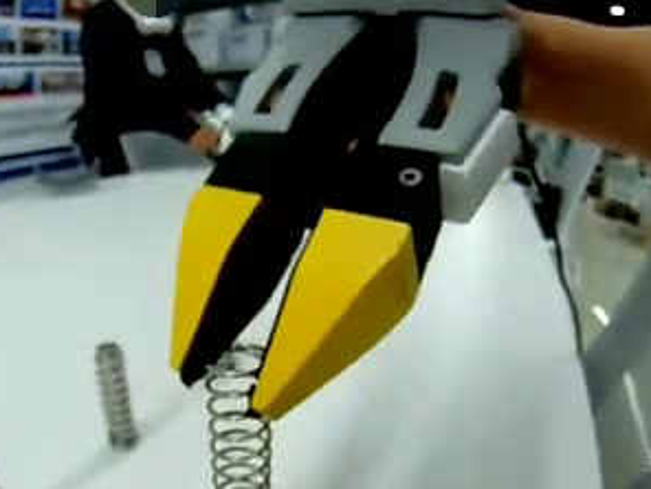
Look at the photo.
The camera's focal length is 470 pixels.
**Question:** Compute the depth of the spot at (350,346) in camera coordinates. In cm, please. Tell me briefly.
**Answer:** In camera coordinates, the spot at (350,346) has a depth of 9.5 cm.

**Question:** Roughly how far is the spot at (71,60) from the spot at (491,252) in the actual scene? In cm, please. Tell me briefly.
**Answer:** The straight-line distance between the spot at (71,60) and the spot at (491,252) is 258.8 cm.

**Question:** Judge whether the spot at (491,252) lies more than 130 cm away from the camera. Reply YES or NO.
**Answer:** NO

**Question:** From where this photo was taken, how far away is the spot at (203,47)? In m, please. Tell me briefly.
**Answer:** From the lens, the spot at (203,47) is about 2.735 m away.

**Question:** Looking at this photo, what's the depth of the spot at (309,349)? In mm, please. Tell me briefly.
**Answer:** The distance from the camera to the spot at (309,349) is 89 mm.

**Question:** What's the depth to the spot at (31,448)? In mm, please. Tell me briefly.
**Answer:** The distance between the lens and the spot at (31,448) is 194 mm.

